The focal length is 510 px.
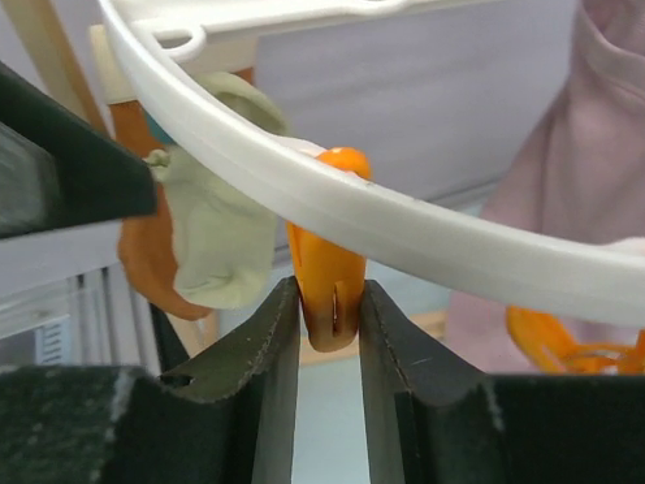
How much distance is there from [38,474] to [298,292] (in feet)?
0.355

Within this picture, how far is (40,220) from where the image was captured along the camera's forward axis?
127 millimetres

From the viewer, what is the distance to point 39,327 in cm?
53.7

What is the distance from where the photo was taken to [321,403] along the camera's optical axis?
1.638 feet

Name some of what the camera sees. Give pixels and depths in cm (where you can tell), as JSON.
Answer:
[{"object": "orange peg", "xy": [327, 276], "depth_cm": 12.8}, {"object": "orange-brown cloth", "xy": [148, 276]}]

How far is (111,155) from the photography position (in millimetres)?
138

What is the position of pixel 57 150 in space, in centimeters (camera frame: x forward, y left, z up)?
(13.4, 7.0, 2.4)

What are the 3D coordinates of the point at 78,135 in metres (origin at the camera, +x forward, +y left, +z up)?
(0.135, 0.065, 0.028)

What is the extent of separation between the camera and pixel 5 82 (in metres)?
0.128

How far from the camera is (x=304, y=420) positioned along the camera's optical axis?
49.1 cm

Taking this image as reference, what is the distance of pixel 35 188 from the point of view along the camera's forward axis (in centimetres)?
12.5

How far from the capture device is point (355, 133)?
1.839 feet

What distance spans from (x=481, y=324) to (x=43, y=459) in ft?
1.706
